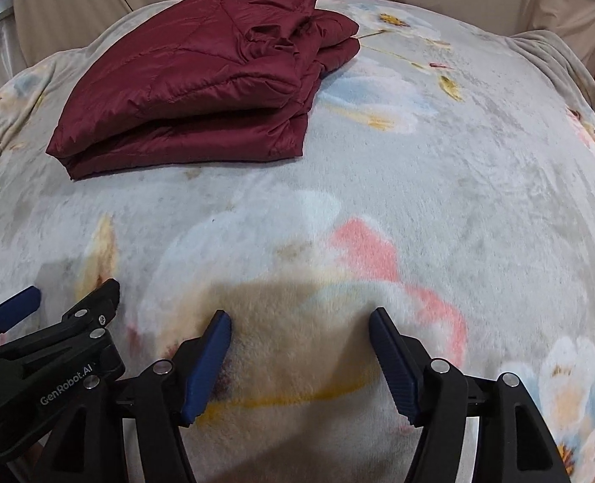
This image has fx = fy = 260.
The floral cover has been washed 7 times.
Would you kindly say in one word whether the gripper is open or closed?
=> Open
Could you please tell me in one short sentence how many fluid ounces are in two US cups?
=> Two US cups contain 16 US fluid ounces.
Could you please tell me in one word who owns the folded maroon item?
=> Unknown
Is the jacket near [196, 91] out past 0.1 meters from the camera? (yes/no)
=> Yes.
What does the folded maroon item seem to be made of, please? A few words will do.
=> Quilted, shiny synthetic fabric
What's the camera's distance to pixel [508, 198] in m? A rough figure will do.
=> 0.16 meters.
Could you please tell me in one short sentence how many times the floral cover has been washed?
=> The floral cover has been washed 7 times.
